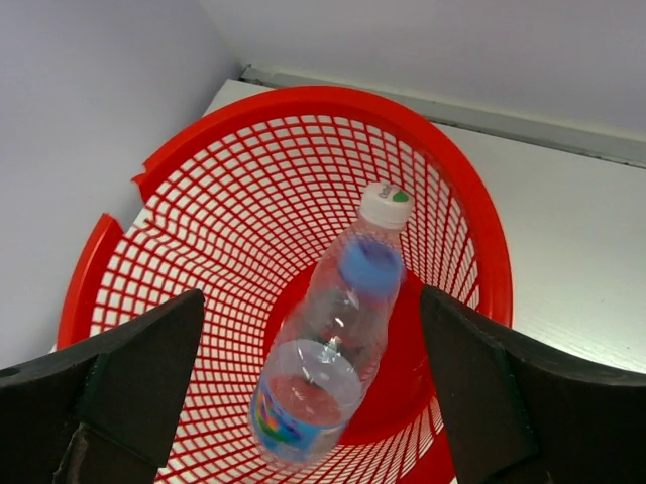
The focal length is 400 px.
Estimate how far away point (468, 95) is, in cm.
45.4
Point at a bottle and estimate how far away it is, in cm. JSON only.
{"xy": [321, 365], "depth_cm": 22.2}
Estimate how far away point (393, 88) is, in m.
0.506
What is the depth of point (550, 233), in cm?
37.0
